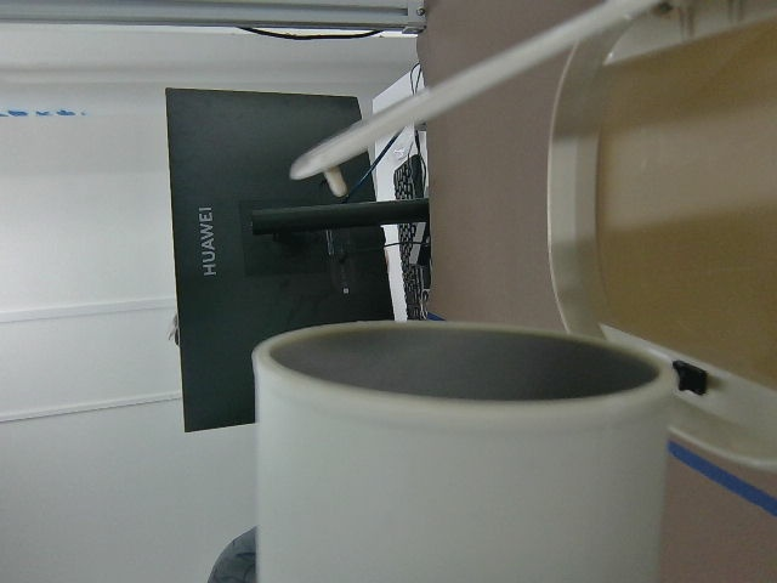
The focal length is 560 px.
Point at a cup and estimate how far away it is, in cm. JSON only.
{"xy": [446, 452], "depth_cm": 9.6}
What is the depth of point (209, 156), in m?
0.87
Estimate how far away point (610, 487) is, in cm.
10.8
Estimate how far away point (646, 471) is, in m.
0.12
